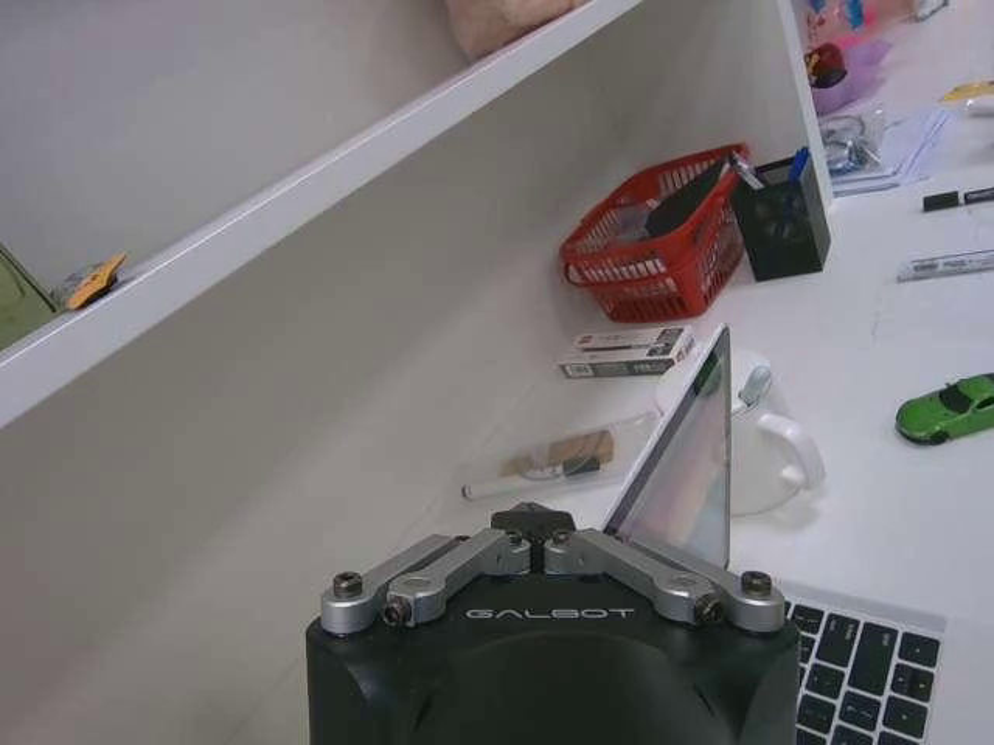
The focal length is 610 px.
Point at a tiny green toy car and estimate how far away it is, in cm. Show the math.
Pixel: (937, 418)
Endpoints: (941, 390), (956, 436)
Span in the image = √((956 − 941)² + (436 − 390)²) = 48 px
Physical span ≈ 3.4 cm
Depth = focal length × physical span ÷ span in the image = 610 × 3.4 ÷ 48 = 43.2 cm
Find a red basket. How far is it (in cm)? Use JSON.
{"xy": [668, 278], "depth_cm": 66.6}
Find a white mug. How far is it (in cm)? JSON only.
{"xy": [778, 464], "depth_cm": 42.0}
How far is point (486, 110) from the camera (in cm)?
68.6
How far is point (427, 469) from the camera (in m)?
0.639
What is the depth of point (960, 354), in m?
0.477
